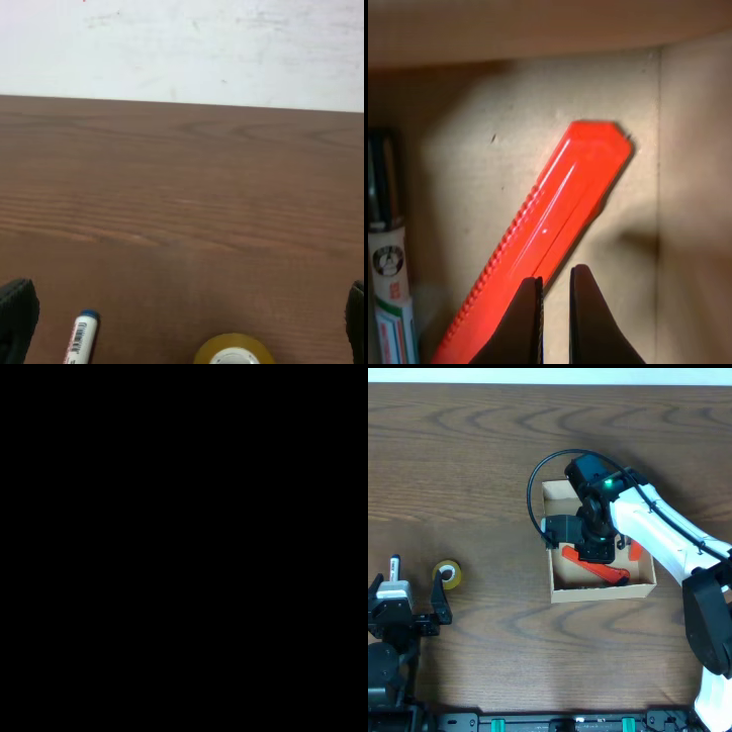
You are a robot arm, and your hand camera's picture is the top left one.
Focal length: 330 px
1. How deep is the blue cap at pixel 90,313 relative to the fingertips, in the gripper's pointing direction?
0.101m
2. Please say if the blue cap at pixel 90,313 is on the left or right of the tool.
left
